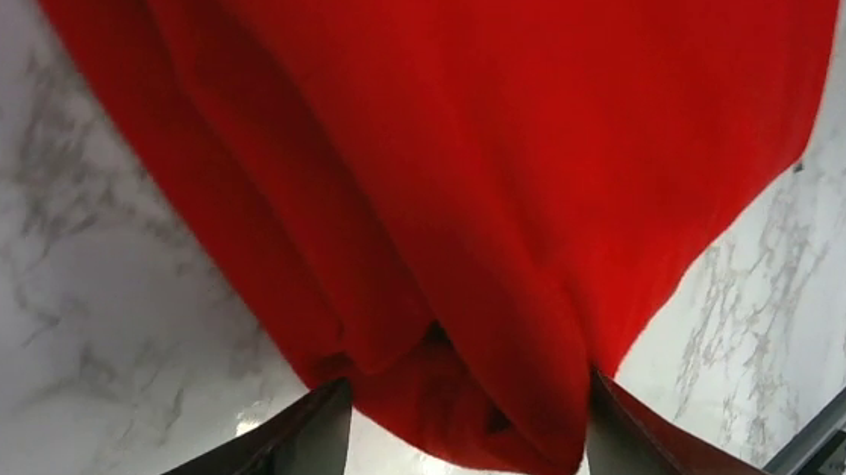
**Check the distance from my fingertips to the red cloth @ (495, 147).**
About 0.060m

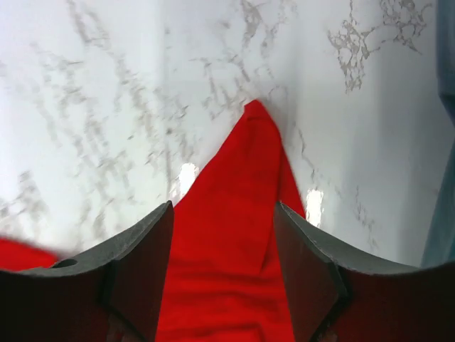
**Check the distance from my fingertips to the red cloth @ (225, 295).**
About 0.140m

